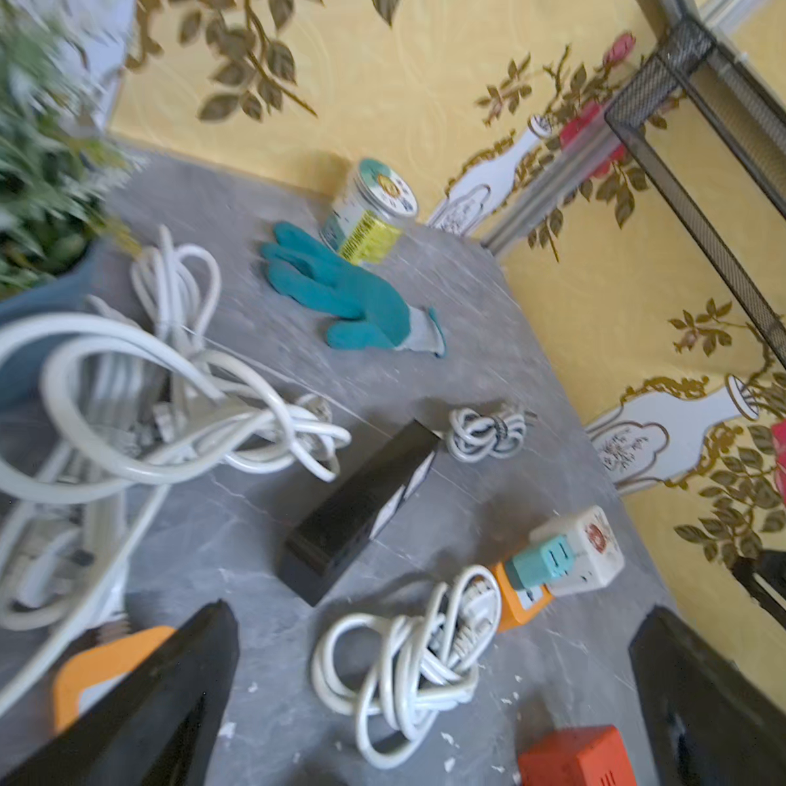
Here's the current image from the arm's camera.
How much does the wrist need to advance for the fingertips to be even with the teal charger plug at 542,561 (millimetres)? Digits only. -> 198
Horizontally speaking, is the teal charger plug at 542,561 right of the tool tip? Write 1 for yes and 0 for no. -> 1
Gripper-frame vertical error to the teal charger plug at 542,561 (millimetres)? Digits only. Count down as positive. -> 199
